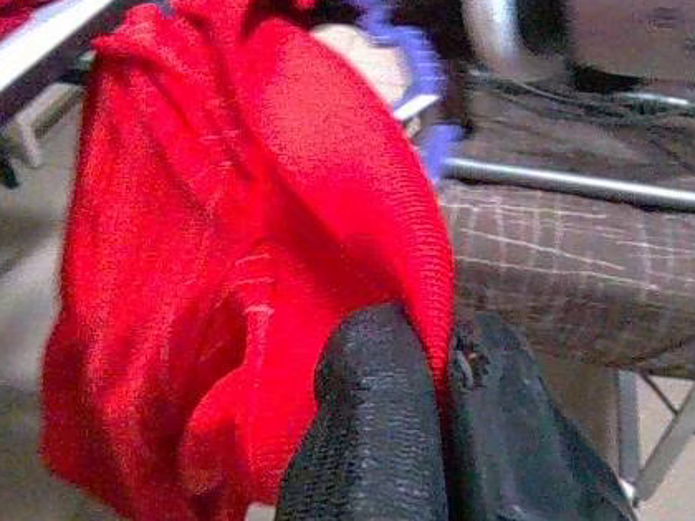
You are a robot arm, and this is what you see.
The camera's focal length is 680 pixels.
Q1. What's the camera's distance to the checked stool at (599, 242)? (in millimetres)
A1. 717 millimetres

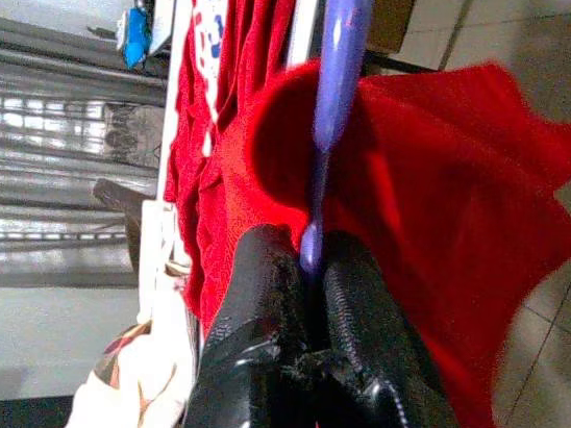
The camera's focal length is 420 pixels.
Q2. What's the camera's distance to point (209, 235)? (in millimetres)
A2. 365 millimetres

